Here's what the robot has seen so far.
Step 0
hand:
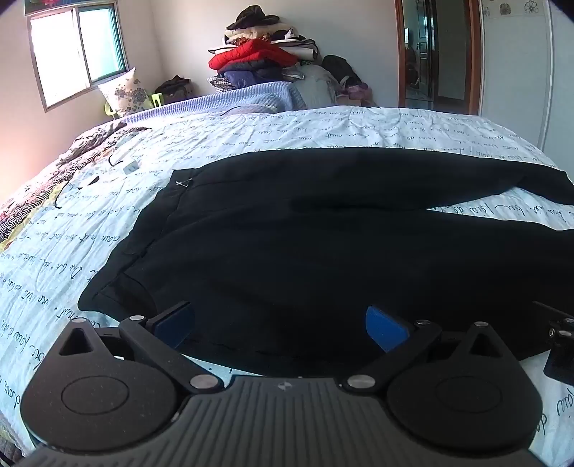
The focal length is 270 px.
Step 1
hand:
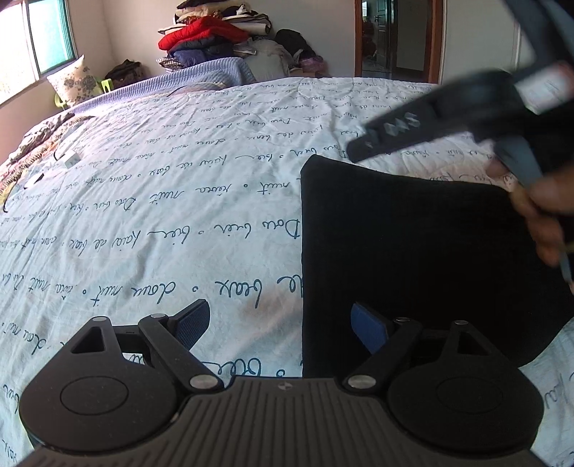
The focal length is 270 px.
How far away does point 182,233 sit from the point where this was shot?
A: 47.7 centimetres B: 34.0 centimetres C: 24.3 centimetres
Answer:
C
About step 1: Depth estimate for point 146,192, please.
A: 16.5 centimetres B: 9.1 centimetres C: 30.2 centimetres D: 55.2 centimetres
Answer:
C
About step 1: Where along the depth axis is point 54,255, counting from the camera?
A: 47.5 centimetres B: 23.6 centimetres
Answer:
B
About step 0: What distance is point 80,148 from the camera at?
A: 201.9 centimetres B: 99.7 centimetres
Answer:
B
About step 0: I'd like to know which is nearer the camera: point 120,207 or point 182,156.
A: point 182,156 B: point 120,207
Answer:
B
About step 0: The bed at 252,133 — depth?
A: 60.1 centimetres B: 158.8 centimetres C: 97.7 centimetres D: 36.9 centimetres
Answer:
A
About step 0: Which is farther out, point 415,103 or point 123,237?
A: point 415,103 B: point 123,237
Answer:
A
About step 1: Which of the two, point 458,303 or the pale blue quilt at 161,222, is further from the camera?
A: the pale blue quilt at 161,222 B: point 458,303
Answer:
A
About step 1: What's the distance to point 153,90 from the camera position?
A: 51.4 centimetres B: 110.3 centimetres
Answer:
B
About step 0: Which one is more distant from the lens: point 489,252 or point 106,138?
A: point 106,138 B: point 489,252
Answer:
A
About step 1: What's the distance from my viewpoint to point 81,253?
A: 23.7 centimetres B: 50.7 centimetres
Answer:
A
